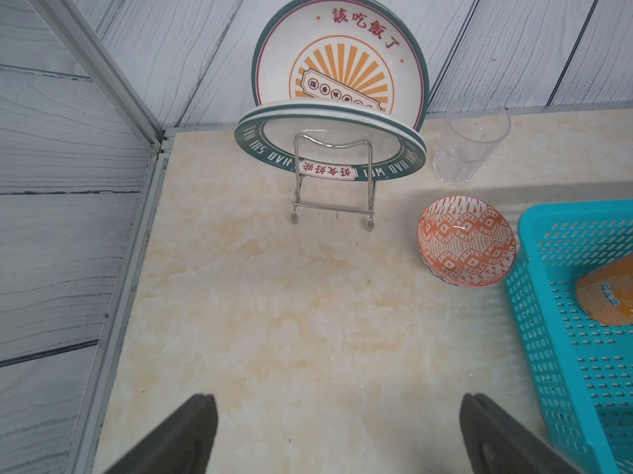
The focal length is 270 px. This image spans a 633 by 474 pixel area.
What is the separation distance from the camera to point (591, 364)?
0.286 metres

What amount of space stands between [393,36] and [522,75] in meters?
0.338

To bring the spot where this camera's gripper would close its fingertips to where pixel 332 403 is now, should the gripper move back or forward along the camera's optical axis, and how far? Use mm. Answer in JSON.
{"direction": "forward", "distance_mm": 200}

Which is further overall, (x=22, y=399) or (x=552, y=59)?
(x=552, y=59)

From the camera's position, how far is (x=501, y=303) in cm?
32.6

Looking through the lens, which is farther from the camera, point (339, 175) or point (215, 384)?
point (339, 175)

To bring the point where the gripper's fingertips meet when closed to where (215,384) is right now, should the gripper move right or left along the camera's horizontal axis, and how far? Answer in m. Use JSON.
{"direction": "left", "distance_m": 0.123}

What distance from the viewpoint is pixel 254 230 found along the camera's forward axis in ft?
1.303

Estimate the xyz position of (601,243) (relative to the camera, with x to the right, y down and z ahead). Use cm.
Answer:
(33.8, 0.7, 29.7)

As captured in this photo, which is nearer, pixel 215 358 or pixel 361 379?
pixel 361 379

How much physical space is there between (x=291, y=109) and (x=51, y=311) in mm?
366

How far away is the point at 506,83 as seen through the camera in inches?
17.77

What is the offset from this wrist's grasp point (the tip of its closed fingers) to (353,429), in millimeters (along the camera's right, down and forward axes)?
(36, 143, 188)

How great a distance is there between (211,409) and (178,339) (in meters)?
0.290

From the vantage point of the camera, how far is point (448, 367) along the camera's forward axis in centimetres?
29.9

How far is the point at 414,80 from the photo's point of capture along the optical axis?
0.279 m

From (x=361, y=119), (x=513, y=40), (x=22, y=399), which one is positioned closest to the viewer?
(x=361, y=119)

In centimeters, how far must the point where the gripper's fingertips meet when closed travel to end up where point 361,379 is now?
23.7

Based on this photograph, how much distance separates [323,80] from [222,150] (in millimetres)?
235

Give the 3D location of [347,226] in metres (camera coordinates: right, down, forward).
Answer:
(0.047, -0.012, 0.389)

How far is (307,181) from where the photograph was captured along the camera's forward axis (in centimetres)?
42.7

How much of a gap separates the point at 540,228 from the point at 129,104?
608 millimetres

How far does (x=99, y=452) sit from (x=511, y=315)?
1.644ft

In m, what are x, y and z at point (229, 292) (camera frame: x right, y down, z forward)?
(-0.116, 0.071, 0.359)

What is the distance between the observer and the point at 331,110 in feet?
0.656

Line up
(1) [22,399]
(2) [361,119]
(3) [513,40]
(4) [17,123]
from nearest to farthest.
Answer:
(2) [361,119] < (1) [22,399] < (4) [17,123] < (3) [513,40]

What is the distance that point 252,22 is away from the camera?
39.2cm
